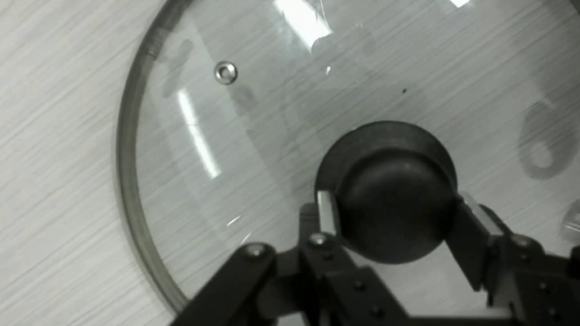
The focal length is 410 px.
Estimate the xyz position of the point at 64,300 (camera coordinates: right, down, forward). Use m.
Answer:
(-0.126, 0.077, 0.237)

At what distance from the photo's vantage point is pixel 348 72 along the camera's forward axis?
19.8 centimetres

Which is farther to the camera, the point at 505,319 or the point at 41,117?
the point at 41,117

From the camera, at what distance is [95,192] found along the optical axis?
221 millimetres

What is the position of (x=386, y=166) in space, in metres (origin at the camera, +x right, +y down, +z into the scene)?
(0.036, 0.001, 0.151)

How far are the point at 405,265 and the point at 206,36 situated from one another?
0.509 feet

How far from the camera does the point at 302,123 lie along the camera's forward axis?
0.205 metres

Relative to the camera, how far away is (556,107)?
0.194 m

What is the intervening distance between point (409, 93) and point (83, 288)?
20.4cm

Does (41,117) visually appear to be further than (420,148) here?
Yes

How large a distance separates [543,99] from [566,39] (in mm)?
29

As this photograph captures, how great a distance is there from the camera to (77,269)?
9.15 inches

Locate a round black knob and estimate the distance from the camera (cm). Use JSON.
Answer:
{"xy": [393, 198], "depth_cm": 15.1}

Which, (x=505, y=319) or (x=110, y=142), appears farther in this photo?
(x=110, y=142)

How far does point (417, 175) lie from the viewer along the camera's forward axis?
14.9cm

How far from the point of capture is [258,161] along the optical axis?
8.30 inches

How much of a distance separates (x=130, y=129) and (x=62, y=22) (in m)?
0.057

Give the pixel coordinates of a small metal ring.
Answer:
(225,73)

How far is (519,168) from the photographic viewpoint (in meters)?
0.203
